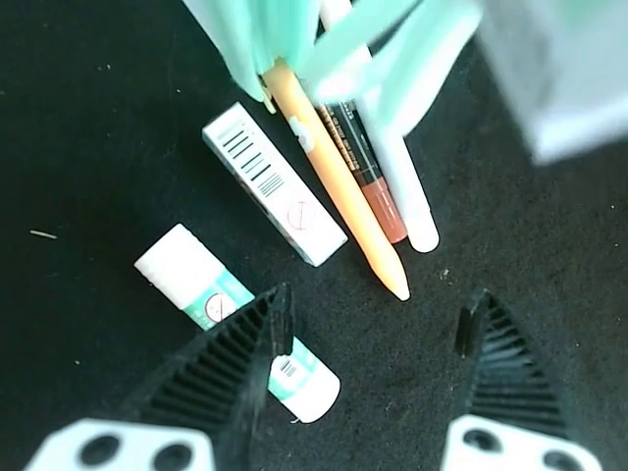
measured depth of the orange pen seen at (x=339, y=177) - 0.171 m
range the white boxed eraser seen at (x=276, y=187) to the point at (x=373, y=294) - 0.064 m
camera-nearest of the point at (x=544, y=223) and the white boxed eraser seen at (x=276, y=187) - the white boxed eraser seen at (x=276, y=187)
Distance (the point at (x=544, y=223), the point at (x=457, y=124)) - 0.065 m
the point at (x=17, y=174) z distance from camera - 0.151 m
greater camera distance (the point at (x=457, y=124), the white glue stick seen at (x=184, y=268)) - the point at (x=457, y=124)
the point at (x=319, y=354) or the point at (x=161, y=425) farther away - the point at (x=319, y=354)
